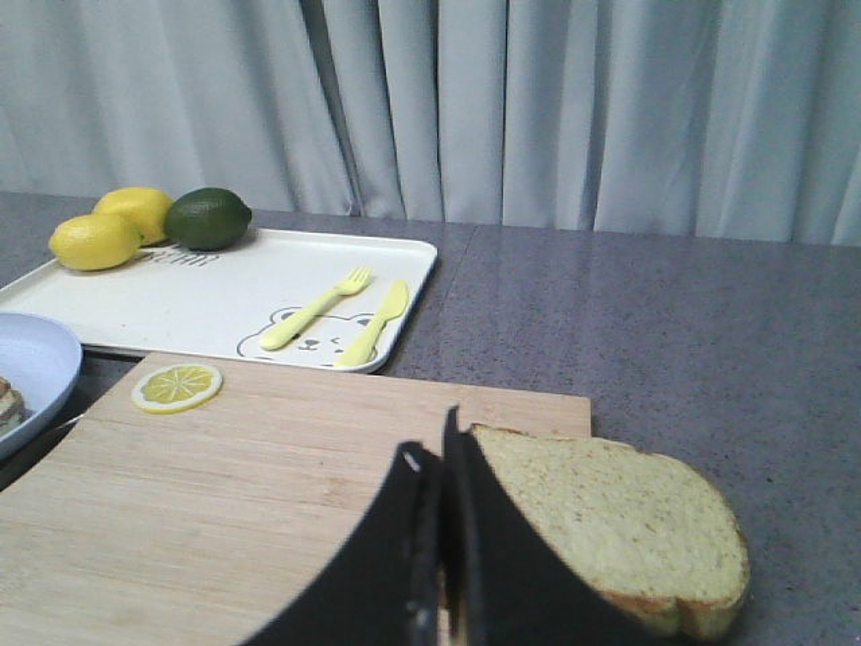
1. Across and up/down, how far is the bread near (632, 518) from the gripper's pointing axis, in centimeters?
Right 9.8 centimeters / down 14.2 centimeters.
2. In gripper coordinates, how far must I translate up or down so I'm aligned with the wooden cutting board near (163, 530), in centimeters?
Down 15.8 centimeters.
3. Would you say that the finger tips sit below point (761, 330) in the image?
Yes.
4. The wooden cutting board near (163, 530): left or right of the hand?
Left.
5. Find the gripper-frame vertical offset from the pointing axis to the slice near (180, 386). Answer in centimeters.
Down 14.0 centimeters.
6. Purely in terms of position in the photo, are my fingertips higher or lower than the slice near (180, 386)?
Lower.
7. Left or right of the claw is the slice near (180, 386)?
Left.
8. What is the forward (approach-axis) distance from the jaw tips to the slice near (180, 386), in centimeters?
About 30.8 centimeters.
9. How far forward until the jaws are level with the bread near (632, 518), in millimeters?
About 175 millimeters.
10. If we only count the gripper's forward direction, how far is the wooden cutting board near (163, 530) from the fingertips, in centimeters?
About 18.4 centimeters.
